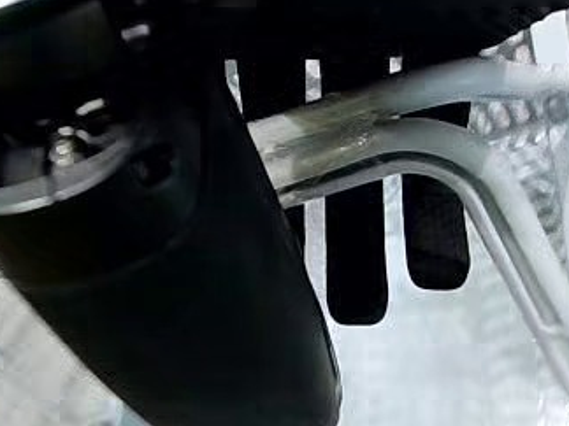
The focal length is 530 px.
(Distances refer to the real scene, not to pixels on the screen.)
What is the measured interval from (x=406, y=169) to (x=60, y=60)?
5.9 cm

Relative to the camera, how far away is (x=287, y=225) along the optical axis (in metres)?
0.07

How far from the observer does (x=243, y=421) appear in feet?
0.27

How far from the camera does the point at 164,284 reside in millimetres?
63

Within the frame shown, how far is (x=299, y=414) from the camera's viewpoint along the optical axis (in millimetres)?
85

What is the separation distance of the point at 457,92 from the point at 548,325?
0.09m

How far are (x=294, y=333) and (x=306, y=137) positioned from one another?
3.4cm

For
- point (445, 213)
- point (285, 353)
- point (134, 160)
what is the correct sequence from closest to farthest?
1. point (134, 160)
2. point (285, 353)
3. point (445, 213)

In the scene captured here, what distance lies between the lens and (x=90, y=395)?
28.62 inches

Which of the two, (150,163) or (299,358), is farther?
(299,358)

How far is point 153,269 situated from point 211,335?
14mm

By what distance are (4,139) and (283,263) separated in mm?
37

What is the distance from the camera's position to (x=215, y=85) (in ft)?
0.20

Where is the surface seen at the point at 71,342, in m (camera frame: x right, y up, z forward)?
(-0.027, -0.017, 0.069)

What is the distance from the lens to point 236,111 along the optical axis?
6.4 centimetres

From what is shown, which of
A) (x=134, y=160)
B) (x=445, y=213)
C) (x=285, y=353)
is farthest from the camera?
(x=445, y=213)

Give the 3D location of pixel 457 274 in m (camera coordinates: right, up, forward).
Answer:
(0.047, -0.017, 0.141)

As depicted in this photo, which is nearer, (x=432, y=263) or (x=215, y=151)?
(x=215, y=151)

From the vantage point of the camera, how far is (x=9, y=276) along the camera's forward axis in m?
0.07

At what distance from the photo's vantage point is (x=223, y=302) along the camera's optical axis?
0.219ft

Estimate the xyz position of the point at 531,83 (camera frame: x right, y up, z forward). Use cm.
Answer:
(5.1, 2.7, 10.8)

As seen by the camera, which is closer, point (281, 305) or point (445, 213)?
point (281, 305)

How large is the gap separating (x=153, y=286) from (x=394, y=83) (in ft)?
0.17
